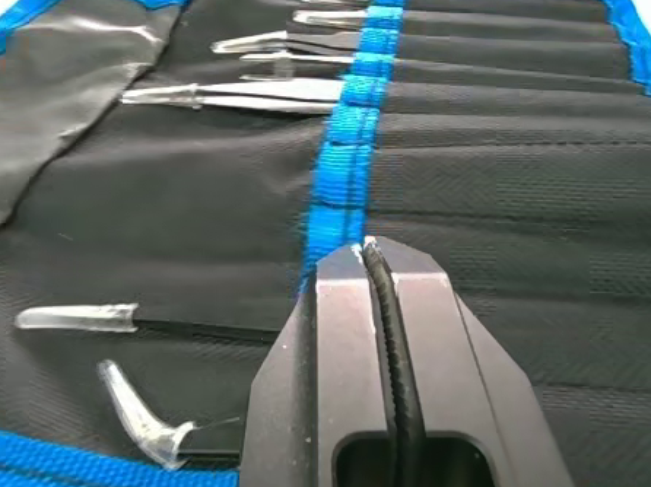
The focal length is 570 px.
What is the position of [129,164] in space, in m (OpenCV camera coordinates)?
(-0.051, -0.021, 0.146)

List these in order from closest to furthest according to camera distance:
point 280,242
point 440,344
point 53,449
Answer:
1. point 440,344
2. point 53,449
3. point 280,242

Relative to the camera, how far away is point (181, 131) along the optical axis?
15.9cm

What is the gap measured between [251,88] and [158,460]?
11.2cm

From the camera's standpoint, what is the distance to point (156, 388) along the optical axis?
0.336ft

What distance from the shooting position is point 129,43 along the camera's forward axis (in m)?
0.198

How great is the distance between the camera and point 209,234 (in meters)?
0.128

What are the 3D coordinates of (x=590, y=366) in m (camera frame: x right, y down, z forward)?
(0.047, 0.022, 0.102)

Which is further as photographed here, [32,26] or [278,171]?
[32,26]

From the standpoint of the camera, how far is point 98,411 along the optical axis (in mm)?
99

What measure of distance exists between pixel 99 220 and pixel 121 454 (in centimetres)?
6.0

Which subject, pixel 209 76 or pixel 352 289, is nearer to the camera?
pixel 352 289

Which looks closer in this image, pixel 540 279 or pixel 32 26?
pixel 540 279

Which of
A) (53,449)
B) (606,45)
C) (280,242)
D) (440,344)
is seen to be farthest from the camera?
(606,45)

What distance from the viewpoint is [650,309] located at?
0.358ft

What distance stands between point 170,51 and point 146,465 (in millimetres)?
155

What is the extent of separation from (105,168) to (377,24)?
10.6 cm

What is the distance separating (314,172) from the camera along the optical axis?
13.4 centimetres

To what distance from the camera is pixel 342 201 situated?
12.5cm

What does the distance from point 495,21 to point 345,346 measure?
167 mm

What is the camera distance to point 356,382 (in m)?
0.063

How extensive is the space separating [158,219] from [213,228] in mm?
15

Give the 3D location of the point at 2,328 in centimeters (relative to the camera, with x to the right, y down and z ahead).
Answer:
(-6.5, 1.7, 11.3)
